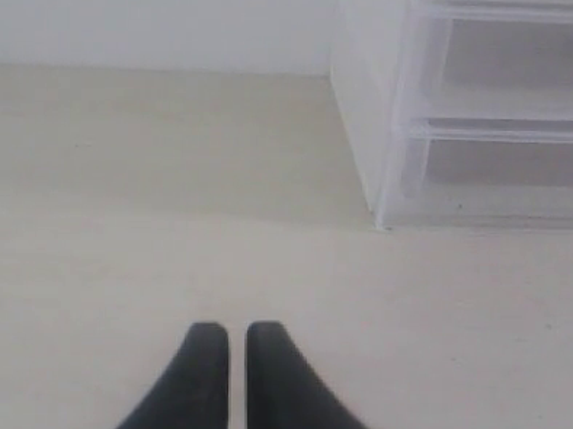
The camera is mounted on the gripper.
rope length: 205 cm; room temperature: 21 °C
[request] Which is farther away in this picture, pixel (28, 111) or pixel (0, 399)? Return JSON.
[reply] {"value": "pixel (28, 111)"}
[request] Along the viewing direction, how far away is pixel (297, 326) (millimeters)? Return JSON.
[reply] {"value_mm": 388}
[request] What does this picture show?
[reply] It shows a pale, mostly bare surface with a white shelf-like unit at the upper right, a light wall at the back, and two dark gripper fingers at the bottom.
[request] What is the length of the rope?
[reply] The rope is 205 cm long.
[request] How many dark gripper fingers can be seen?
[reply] There are two dark gripper fingers.
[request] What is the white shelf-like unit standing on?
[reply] It is standing on the pale flat surface.
